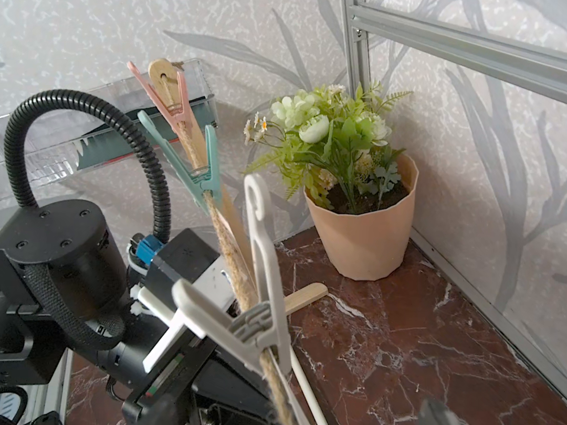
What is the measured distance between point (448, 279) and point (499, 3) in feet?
1.417

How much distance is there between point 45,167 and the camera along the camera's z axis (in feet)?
1.861

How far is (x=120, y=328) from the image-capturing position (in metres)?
0.248

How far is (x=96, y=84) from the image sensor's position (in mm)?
588

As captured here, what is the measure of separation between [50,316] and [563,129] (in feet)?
1.680

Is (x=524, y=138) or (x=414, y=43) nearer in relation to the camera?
(x=524, y=138)

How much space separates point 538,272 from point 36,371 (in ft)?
1.923

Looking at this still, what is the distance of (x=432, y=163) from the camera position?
2.048 ft

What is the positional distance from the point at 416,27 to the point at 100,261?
0.470m

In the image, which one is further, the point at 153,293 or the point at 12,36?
the point at 12,36

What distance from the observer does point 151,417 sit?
0.084 m

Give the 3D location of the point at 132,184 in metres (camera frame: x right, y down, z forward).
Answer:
(-0.294, -0.050, 0.699)

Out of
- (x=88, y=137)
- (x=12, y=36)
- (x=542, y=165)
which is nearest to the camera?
(x=542, y=165)

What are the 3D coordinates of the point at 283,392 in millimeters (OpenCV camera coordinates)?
(0, 61, 130)

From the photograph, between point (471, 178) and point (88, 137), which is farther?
point (88, 137)

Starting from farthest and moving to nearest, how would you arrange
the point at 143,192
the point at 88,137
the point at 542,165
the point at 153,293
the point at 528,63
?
the point at 143,192
the point at 88,137
the point at 542,165
the point at 528,63
the point at 153,293

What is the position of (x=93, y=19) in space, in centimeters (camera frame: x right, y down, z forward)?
(-28.7, -27.2, 54.1)

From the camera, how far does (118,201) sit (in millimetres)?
706

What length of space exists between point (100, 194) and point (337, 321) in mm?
499

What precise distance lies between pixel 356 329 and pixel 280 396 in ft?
1.701

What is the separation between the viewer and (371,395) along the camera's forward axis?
1.745 feet

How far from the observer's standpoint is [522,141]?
43.7cm

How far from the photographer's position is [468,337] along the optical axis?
558 millimetres
